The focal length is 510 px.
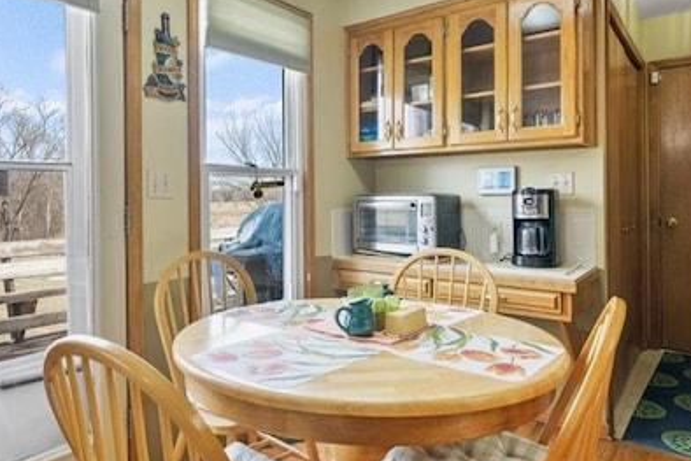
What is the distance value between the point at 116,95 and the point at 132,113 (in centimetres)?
9

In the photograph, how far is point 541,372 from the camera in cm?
122

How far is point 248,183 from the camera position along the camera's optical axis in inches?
98.8

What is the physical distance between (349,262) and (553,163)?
1182 millimetres

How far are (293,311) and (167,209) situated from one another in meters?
0.71

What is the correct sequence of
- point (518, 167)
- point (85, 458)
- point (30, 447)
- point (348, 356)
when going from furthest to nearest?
point (518, 167) → point (30, 447) → point (348, 356) → point (85, 458)

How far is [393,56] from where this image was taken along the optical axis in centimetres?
291

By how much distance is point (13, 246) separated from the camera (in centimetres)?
160

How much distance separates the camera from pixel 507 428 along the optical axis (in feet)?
3.73

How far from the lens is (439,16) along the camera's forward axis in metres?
2.74

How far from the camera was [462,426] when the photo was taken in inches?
42.7

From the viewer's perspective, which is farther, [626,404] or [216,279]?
[626,404]

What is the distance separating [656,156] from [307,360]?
12.1 ft

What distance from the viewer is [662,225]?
13.2 ft

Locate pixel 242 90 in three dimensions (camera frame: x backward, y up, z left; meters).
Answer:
(-2.46, 0.70, 0.52)

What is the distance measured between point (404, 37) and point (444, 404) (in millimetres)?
2328

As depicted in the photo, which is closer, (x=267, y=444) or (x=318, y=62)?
(x=267, y=444)

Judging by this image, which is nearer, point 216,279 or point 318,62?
point 216,279

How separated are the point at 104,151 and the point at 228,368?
3.48ft

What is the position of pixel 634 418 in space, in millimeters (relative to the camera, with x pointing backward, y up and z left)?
(-2816, -940, -1444)

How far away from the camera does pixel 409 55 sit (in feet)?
9.45

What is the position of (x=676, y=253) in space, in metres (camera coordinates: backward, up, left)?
(-4.02, -0.15, -2.40)

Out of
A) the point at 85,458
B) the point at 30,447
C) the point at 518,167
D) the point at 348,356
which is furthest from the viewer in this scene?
the point at 518,167
